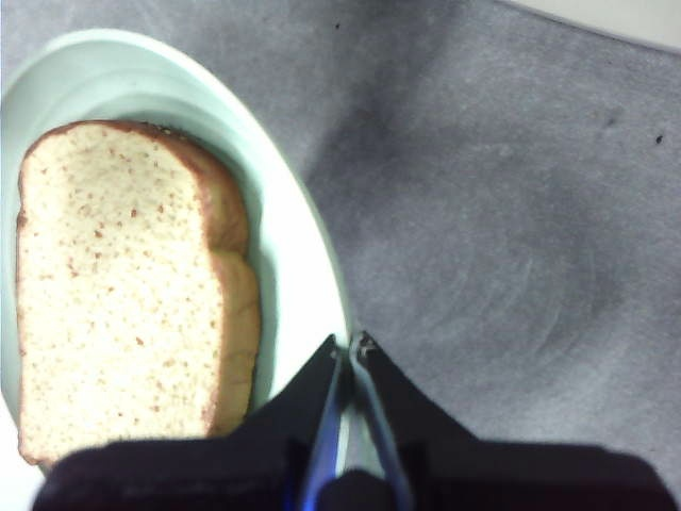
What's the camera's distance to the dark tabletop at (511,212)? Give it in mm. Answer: Roughly 267 mm from the viewpoint.
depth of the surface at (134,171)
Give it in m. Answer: Its depth is about 0.168 m.
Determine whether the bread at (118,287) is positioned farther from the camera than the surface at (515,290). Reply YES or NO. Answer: NO
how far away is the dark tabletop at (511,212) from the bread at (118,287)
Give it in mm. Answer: My estimate is 200 mm.
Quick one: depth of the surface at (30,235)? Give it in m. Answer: About 0.189 m.
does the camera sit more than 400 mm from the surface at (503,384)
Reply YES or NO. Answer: NO
